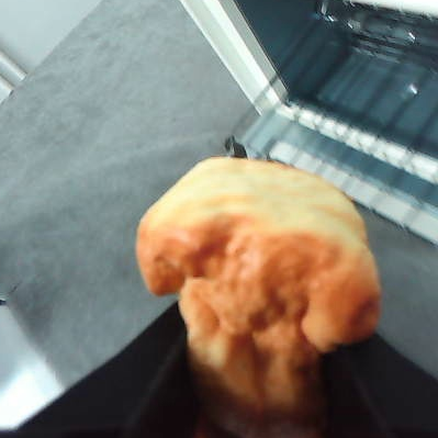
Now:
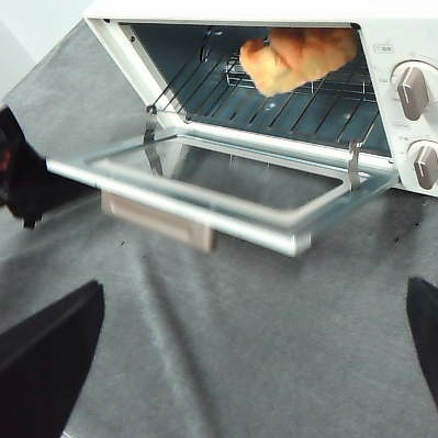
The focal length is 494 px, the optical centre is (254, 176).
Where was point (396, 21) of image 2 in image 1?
out of view
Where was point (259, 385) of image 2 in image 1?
out of view
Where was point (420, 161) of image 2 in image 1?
out of view
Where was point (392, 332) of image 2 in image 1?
out of view
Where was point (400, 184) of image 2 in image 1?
out of view
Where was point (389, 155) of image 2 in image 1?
out of view
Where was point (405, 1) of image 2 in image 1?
out of view
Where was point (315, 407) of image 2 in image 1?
out of view
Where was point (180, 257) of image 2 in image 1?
hidden
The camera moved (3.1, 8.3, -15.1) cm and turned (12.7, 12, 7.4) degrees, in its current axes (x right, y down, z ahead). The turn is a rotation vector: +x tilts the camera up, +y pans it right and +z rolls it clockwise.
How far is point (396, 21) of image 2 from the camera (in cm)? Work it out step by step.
In image 1: out of view, so can't triangulate
Estimated depth ≈ 29.2 cm
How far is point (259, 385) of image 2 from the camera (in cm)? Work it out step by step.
In image 1: out of view, so can't triangulate
Estimated depth ≈ 39.1 cm
